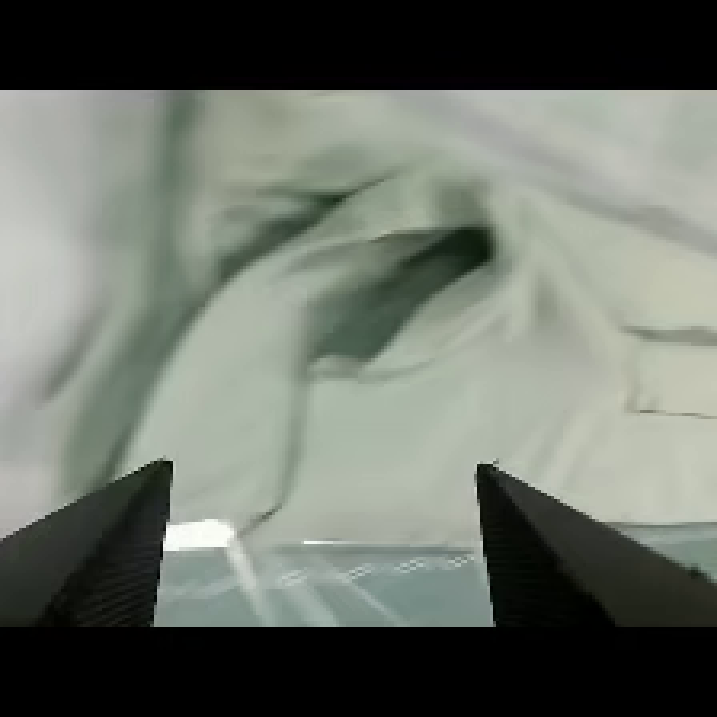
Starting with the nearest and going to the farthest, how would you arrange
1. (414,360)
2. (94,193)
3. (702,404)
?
(94,193) → (414,360) → (702,404)

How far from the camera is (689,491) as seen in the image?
19.46 inches

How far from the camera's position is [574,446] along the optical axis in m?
0.399

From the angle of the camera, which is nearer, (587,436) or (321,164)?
(321,164)

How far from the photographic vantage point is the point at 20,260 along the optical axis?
0.717 ft

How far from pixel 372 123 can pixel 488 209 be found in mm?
67

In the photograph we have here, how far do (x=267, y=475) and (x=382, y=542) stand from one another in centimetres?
8.3

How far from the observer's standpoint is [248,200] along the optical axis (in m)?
0.237

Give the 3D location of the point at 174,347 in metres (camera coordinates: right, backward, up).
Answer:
(-0.052, -0.252, 0.008)

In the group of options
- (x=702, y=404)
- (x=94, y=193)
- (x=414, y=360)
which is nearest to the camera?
(x=94, y=193)

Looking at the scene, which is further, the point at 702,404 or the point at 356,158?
the point at 702,404

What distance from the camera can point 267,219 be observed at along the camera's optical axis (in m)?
0.248

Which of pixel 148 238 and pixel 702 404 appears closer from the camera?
pixel 148 238

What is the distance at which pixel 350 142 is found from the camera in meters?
0.245

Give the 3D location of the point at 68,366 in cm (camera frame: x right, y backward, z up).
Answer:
(-8.3, -24.1, 0.1)

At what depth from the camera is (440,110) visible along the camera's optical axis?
0.259 m

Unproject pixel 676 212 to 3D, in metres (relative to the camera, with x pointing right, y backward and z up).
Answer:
(0.158, -0.355, 0.073)

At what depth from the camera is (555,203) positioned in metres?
0.309

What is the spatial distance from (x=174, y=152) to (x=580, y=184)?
172 mm

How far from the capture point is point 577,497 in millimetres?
425

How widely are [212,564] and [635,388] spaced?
0.239m

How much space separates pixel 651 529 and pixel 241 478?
31.5 cm

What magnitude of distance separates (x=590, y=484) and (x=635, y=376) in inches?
2.67
